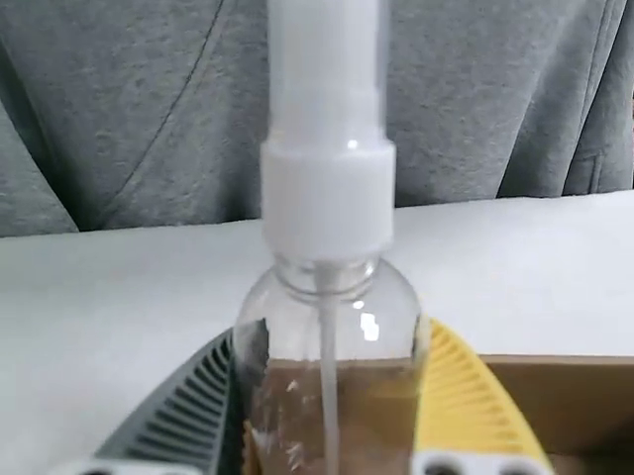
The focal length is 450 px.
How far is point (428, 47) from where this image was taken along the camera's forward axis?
266 millimetres

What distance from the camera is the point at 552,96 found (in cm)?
31.2

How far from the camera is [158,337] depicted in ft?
0.796

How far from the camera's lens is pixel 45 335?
0.241 meters

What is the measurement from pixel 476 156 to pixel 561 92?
6.9cm

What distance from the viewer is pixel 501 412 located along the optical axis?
0.286 feet

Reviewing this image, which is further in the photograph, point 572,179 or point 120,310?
point 572,179

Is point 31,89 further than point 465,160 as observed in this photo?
No

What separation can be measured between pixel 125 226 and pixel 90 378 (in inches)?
4.86

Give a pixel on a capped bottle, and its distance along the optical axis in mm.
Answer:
[327, 336], 89 mm

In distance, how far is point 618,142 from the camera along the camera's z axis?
34.8cm

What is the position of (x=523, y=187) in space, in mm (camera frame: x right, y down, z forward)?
(171, -43, 375)

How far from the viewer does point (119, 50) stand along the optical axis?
227mm

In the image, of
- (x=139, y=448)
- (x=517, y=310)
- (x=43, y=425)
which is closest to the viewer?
(x=139, y=448)

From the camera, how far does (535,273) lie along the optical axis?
301 mm

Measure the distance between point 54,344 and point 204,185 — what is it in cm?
12.4

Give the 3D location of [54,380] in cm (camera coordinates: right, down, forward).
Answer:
(-12.7, 6.9, 21.7)

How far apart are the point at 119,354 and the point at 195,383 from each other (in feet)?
0.525
